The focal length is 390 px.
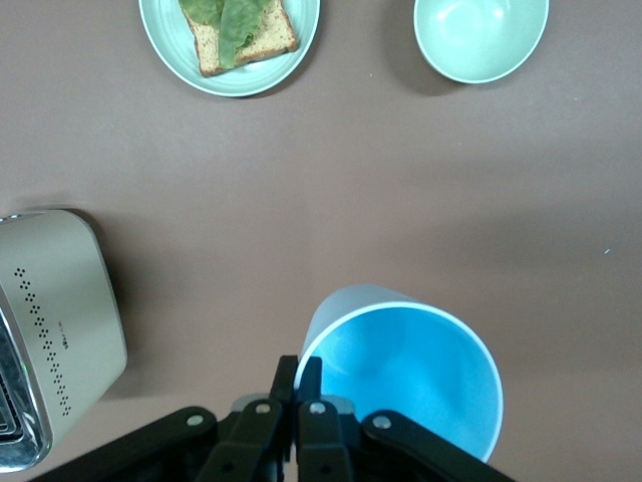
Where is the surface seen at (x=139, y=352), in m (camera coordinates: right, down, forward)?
(-0.268, 0.156, 0.561)

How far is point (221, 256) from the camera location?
521 millimetres

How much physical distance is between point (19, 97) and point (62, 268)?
227 mm

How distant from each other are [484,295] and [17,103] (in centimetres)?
64.5

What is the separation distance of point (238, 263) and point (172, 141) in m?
0.18

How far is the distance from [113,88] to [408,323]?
0.46 m

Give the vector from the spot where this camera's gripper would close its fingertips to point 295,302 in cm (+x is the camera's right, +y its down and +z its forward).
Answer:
(-2.9, 1.7, 37.2)

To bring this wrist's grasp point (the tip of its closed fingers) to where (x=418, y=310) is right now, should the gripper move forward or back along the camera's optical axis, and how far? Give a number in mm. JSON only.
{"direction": "forward", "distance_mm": 34}

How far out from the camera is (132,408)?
586 mm

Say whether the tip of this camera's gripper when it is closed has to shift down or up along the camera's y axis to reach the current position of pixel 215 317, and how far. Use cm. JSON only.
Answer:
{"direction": "down", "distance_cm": 3.9}

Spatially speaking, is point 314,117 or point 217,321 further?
point 217,321

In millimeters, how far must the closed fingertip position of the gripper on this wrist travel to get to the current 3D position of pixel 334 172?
361

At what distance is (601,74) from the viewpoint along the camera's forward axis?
0.45 metres

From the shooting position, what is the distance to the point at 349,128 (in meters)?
0.47

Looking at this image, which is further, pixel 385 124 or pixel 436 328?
pixel 385 124

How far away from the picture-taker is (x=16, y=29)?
1.492 feet

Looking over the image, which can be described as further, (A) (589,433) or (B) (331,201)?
(A) (589,433)

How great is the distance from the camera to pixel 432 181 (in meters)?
0.49

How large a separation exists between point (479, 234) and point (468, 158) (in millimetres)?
100

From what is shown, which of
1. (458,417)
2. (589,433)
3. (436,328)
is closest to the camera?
(458,417)

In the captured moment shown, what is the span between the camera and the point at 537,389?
22.16 inches

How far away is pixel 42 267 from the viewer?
0.41 meters

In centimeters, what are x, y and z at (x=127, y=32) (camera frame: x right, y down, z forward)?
(-23.1, -25.0, 45.3)

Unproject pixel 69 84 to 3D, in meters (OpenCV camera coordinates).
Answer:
(-0.310, -0.195, 0.469)

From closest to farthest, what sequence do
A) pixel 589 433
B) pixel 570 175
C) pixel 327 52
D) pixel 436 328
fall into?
pixel 436 328 → pixel 327 52 → pixel 570 175 → pixel 589 433

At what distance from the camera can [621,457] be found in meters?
0.59

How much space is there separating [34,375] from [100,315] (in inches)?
4.47
